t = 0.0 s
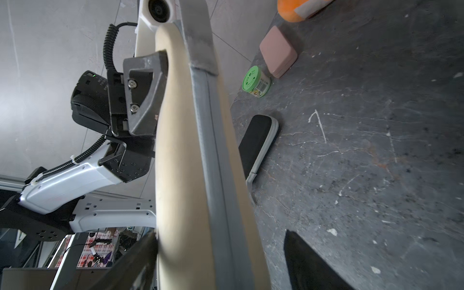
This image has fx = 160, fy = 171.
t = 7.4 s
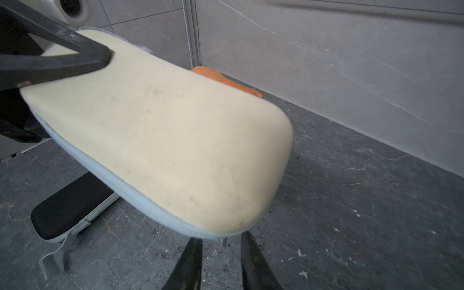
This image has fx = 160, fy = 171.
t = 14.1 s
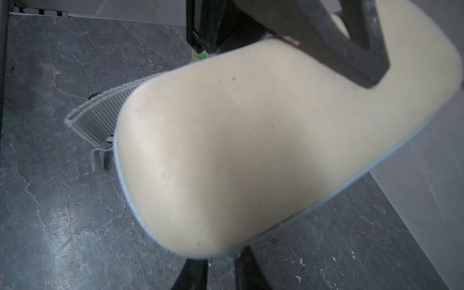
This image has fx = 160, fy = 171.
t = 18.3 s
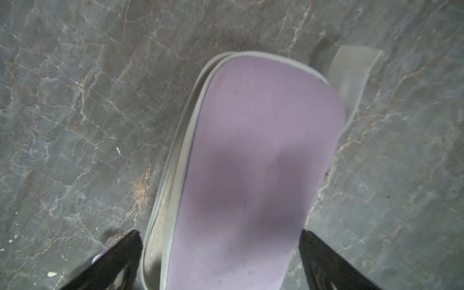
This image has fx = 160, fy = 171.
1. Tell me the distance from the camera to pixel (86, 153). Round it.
Around 14 cm.
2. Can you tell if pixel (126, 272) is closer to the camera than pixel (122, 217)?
Yes.
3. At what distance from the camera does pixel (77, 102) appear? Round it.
Around 13 cm.
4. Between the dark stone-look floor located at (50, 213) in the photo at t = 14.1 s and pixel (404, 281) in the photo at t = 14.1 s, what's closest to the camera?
The dark stone-look floor located at (50, 213) in the photo at t = 14.1 s.
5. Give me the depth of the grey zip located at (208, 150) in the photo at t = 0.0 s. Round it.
Around 8 cm.
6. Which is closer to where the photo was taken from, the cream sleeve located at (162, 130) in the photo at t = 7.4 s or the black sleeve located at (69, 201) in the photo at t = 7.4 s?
The cream sleeve.
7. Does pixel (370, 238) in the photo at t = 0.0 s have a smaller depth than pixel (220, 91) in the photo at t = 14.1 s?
No.
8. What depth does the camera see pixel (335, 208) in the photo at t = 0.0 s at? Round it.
Around 24 cm.
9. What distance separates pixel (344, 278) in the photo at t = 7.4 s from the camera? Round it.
Around 23 cm.
